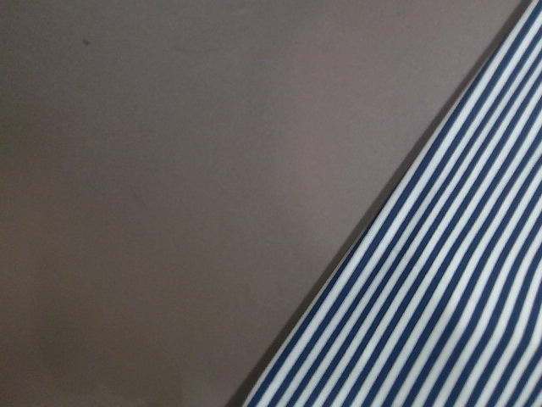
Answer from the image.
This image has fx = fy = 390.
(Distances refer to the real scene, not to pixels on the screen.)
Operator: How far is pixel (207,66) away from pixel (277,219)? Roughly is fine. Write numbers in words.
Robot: seven centimetres
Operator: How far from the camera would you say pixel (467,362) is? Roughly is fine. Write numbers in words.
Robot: sixteen centimetres
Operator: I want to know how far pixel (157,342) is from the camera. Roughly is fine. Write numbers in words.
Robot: sixteen centimetres
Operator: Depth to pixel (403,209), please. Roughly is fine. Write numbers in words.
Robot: sixteen centimetres
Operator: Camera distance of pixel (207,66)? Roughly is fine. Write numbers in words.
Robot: seventeen centimetres
